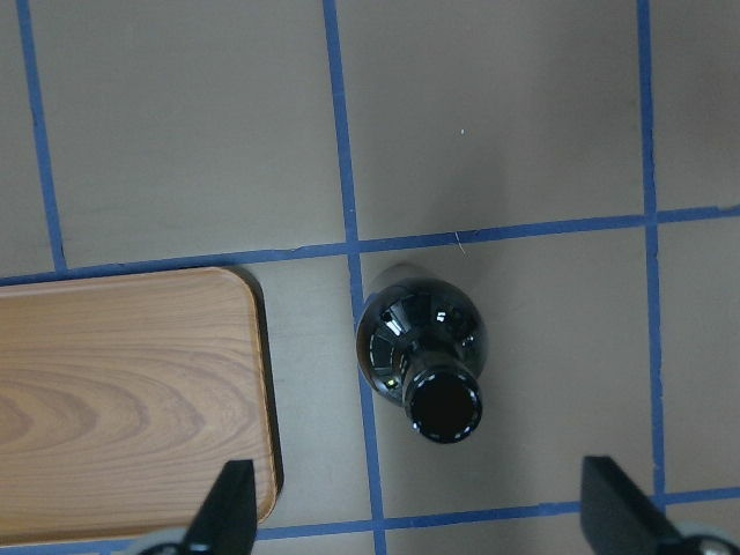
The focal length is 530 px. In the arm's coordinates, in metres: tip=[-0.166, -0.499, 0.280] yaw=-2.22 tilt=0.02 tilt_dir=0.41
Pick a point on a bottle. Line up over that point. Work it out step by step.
Bottle: at (420, 330)
Spot straight below the gripper: (408, 424)
Gap right in the image: about 0.008 m
Gap up in the image: about 0.020 m
Image right, in the arm's axes = (cos(yaw), sin(yaw)) = (cos(-2.22), sin(-2.22)) = (-0.605, -0.797)
Image up, in the arm's axes = (-sin(yaw), cos(yaw)) = (0.797, -0.605)
Move = gap right * image right + gap up * image up = 0.008 * (-0.605, -0.797) + 0.020 * (0.797, -0.605) = (0.011, -0.018) m
Target = tip + move = (-0.166, -0.499) + (0.011, -0.018) = (-0.155, -0.517) m
Distance to move = sqrt(0.011^2 + (-0.018)^2) = 0.021 m
Already lined up (within 0.02 m)? 0.021 >= 0.02, so no
